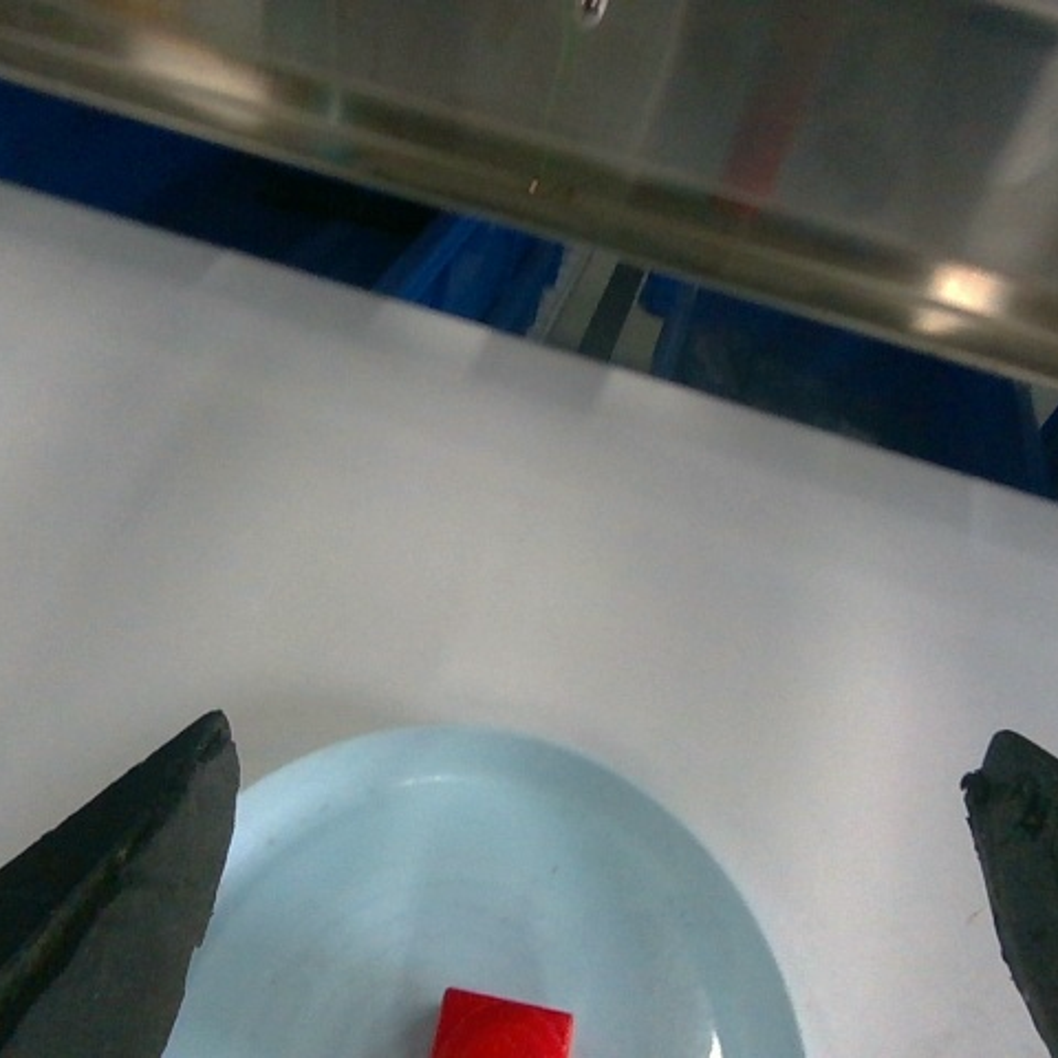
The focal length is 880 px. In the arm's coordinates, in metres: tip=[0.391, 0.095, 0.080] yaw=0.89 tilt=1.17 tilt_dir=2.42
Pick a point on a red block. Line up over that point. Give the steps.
Red block: pixel (479, 1026)
Going straight down, the gripper lands at: (489, 1006)
Error right in the picture: about -0.006 m
Error up in the picture: about -0.012 m
Picture right, in the arm's axes = (cos(yaw), sin(yaw)) = (cos(0.89), sin(0.89)) = (0.629, 0.777)
Picture up, in the arm's axes = (-sin(yaw), cos(yaw)) = (-0.777, 0.629)
Move = error right * picture right + error up * picture up = -0.006 * (0.629, 0.777) + (-0.012) * (-0.777, 0.629) = (0.006, -0.012) m
Target = tip + move = (0.391, 0.095) + (0.006, -0.012) = (0.397, 0.083) m
Distance to move = sqrt(0.006^2 + (-0.012)^2) = 0.013 m
Lined up before the move (within 0.02 m)? 0.013 < 0.02, so yes
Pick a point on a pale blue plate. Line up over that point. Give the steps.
Pale blue plate: pixel (406, 865)
Going straight down, the gripper lands at: (489, 1006)
Error right in the picture: about -0.026 m
Error up in the picture: about 0.035 m
Picture right, in the arm's axes = (cos(yaw), sin(yaw)) = (cos(0.89), sin(0.89)) = (0.629, 0.777)
Picture up, in the arm's axes = (-sin(yaw), cos(yaw)) = (-0.777, 0.629)
Move = error right * picture right + error up * picture up = -0.026 * (0.629, 0.777) + 0.035 * (-0.777, 0.629) = (-0.044, 0.002) m
Target = tip + move = (0.391, 0.095) + (-0.044, 0.002) = (0.347, 0.097) m
Distance to move = sqrt((-0.044)^2 + 0.002^2) = 0.044 m
Lined up before the move (within 0.02 m)? 0.044 >= 0.02, so no
